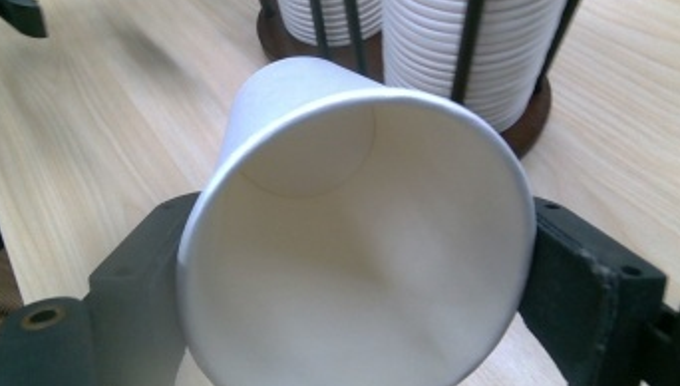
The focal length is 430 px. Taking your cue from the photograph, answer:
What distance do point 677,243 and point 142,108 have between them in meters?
0.30

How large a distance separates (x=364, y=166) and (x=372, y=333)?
73 mm

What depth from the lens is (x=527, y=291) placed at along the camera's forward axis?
0.294 feet

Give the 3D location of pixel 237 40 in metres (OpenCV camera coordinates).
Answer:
(-0.073, -0.109, 0.305)

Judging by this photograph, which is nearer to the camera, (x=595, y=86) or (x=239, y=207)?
(x=239, y=207)

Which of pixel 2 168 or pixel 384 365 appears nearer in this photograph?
pixel 384 365

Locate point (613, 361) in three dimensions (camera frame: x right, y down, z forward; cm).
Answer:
(4.4, 2.7, 7.1)

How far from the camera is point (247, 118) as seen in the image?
7.8 cm

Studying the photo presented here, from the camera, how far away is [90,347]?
5.4cm

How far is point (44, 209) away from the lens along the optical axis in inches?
9.92

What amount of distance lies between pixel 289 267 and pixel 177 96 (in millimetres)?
209

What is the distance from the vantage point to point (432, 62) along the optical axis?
0.18 m

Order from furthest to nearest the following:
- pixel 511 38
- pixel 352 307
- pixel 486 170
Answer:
1. pixel 511 38
2. pixel 352 307
3. pixel 486 170

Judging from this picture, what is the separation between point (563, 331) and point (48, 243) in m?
0.26

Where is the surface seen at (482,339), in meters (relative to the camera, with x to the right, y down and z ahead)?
(0.029, 0.030, 0.089)

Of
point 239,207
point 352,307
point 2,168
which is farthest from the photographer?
point 2,168

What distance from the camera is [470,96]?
19.3 centimetres

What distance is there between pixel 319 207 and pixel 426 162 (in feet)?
0.20

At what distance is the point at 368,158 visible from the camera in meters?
0.16

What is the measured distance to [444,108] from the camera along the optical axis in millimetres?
69

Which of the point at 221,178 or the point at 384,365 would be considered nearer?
the point at 221,178

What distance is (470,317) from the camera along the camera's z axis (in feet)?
0.30

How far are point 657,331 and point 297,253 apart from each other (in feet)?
0.28
